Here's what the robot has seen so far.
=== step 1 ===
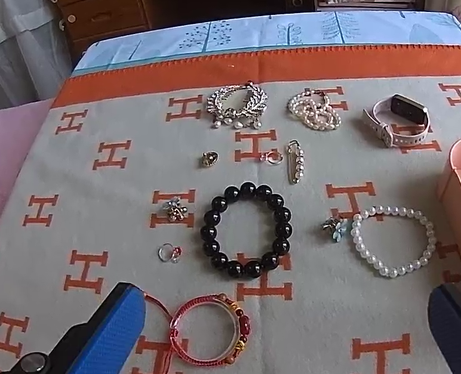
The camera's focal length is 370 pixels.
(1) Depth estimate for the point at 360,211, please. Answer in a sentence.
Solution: The distance from the camera to the point at 360,211 is 31.8 cm.
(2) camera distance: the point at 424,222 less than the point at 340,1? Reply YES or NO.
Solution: YES
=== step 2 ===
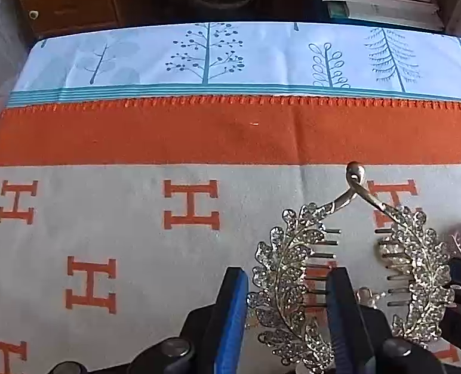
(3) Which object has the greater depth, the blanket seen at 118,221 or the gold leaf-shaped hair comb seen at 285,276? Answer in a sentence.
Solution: Between the blanket seen at 118,221 and the gold leaf-shaped hair comb seen at 285,276, the one lying at greater depth is the blanket.
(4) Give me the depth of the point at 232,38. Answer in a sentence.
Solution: The camera is separated from the point at 232,38 by 39.6 cm.
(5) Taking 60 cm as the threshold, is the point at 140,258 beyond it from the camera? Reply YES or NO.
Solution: NO
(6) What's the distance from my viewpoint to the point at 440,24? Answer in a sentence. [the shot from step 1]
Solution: The distance between the lens and the point at 440,24 is 49.4 cm.
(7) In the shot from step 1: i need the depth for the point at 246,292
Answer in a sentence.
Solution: The image puts the point at 246,292 at a depth of 29.5 cm.
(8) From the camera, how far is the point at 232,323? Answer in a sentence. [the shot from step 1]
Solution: The range from the camera to the point at 232,323 is 28.2 cm.
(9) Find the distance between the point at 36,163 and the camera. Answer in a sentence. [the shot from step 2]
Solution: The scene depth at the point at 36,163 is 32.9 cm.
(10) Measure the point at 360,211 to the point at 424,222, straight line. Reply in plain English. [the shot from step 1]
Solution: Straight-line distance, the point at 360,211 to the point at 424,222: 6.1 cm.
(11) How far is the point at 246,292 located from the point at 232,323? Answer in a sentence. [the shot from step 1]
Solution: The real-world distance between the point at 246,292 and the point at 232,323 is approximately 2.9 cm.
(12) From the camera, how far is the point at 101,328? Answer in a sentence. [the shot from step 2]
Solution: The camera sees the point at 101,328 at a depth of 25.9 cm.
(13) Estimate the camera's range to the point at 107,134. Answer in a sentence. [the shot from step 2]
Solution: From the lens, the point at 107,134 is about 33.9 cm away.
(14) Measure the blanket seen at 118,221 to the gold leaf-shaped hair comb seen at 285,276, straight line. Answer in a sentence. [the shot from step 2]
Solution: From the blanket seen at 118,221 to the gold leaf-shaped hair comb seen at 285,276 it is 20.7 cm.
